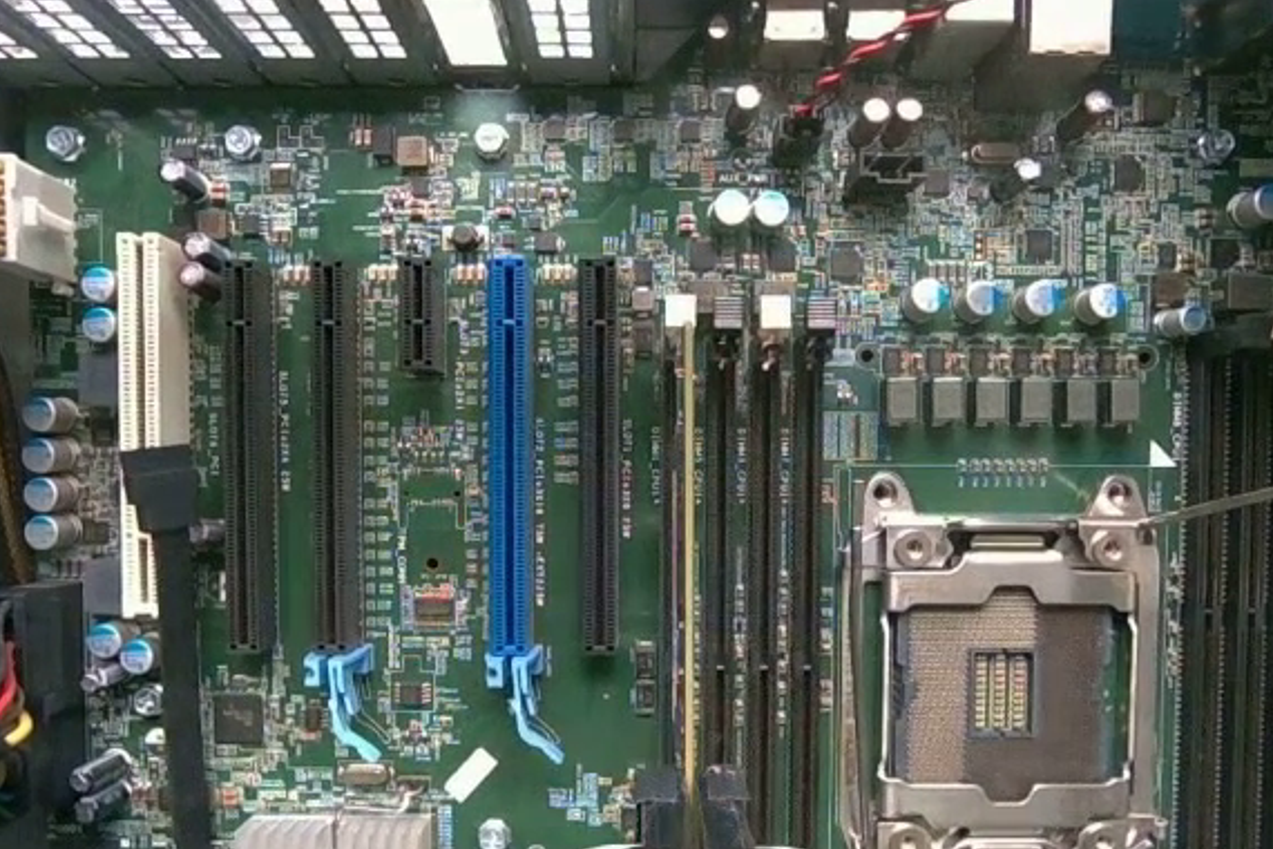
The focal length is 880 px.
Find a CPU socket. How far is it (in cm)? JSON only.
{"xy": [1001, 637], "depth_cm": 20.7}
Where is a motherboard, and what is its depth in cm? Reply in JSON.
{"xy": [644, 430], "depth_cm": 20.9}
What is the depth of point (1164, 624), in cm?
21.0
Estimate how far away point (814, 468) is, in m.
0.21
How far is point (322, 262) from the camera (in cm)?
19.8
